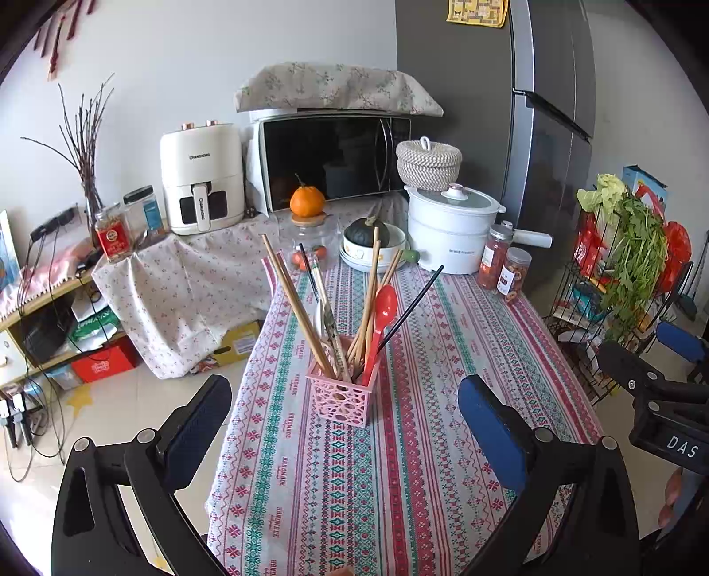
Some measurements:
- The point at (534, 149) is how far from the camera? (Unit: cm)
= 56
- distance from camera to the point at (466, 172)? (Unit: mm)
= 792
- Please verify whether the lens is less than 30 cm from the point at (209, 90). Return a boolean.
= False
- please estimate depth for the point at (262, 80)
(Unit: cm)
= 44
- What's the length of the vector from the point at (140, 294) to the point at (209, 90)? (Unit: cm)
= 69
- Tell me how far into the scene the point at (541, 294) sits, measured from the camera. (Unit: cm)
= 114
